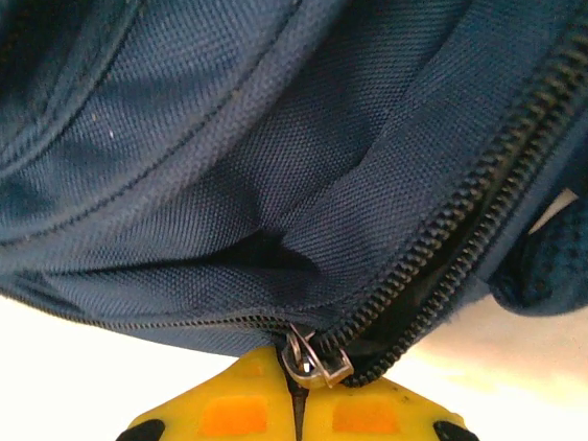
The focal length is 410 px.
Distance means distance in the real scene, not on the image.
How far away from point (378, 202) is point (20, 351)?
0.552 feet

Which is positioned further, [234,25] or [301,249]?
[301,249]

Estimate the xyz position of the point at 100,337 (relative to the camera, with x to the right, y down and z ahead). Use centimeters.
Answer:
(-7.7, 4.6, 16.3)

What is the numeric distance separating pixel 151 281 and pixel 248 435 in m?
0.049

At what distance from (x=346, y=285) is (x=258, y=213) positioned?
26 millimetres

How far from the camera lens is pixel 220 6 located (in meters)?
0.073

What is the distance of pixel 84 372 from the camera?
0.538 feet

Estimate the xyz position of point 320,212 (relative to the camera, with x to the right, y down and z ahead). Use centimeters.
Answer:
(0.6, -0.2, 9.2)

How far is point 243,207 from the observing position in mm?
93

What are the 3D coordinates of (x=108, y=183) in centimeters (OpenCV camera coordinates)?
(-3.9, -0.8, 8.6)

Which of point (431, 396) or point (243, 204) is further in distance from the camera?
point (431, 396)

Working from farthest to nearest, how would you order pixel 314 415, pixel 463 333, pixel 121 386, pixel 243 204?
pixel 121 386 > pixel 463 333 > pixel 243 204 > pixel 314 415

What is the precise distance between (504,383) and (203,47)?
0.130 meters

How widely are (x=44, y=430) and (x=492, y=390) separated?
0.561 feet

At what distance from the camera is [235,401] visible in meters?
0.071

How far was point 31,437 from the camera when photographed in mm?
166

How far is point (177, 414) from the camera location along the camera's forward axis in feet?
0.214

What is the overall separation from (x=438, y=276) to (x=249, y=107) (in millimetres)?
51

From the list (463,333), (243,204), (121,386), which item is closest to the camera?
(243,204)

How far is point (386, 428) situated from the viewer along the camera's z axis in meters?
0.067

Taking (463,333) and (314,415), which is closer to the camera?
(314,415)

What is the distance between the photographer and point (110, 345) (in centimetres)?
16.2

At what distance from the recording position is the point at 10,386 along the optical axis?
172mm
